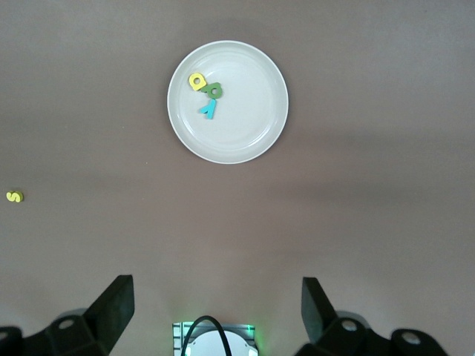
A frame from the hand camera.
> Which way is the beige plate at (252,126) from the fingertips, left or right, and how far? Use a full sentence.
The sideways correction needed to align the end effector with the beige plate at (252,126) is 0.037 m to the right.
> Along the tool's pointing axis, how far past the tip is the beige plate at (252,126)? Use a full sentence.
The gripper's remaining advance to be level with the beige plate at (252,126) is 0.352 m.
